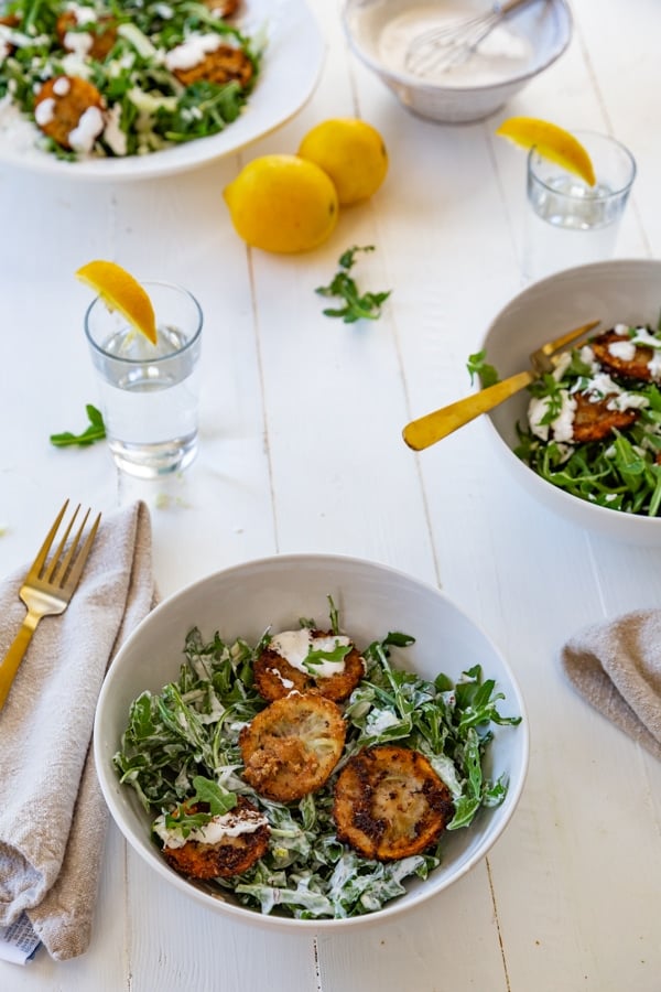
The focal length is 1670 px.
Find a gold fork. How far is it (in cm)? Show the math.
Position in the image: (488, 396)
Edge pixels: (409, 444), (598, 321)
Apparent size = √((598 - 409)² + (444 - 321)²) = 225 px
True size ≈ 11.8 cm
Distance = focal length × true size / apparent size = 1670 × 11.8 / 225 = 87.6 cm
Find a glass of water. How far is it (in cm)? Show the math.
Position in the image: (149, 380)
Edge pixels: (147, 281), (151, 477)
Apparent size = √((151 - 147)² + (477 - 281)²) = 196 px
True size ≈ 10.7 cm
Distance = focal length × true size / apparent size = 1670 × 10.7 / 196 = 91.2 cm
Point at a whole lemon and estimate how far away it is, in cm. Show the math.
Position in the image: (282, 204)
Edge pixels: (223, 193), (337, 214)
Apparent size = √((337 - 223)² + (214 - 193)²) = 116 px
True size ≈ 7.1 cm
Distance = focal length × true size / apparent size = 1670 × 7.1 / 116 = 102.2 cm
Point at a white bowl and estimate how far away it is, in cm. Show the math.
Position in the image: (365, 624)
Edge pixels: (110, 670), (523, 710)
Apparent size = √((523 - 110)² + (710 - 670)²) = 415 px
True size ≈ 19.8 cm
Distance = focal length × true size / apparent size = 1670 × 19.8 / 415 = 79.7 cm
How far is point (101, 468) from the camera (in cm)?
93.3
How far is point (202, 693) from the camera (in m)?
0.79
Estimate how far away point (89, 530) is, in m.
0.88
